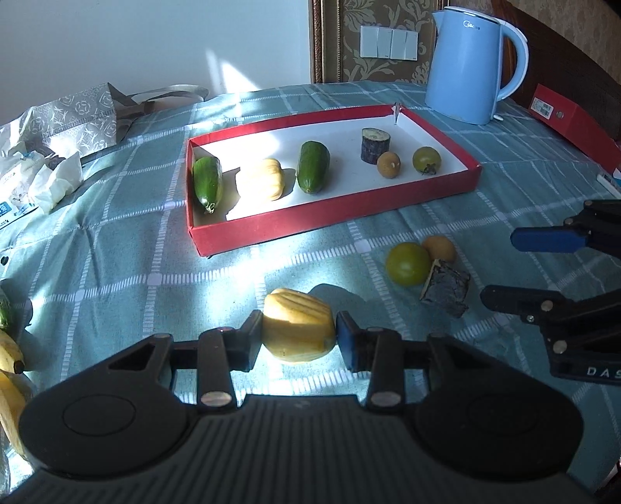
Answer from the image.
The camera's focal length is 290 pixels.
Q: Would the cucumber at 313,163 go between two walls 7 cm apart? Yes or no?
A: Yes.
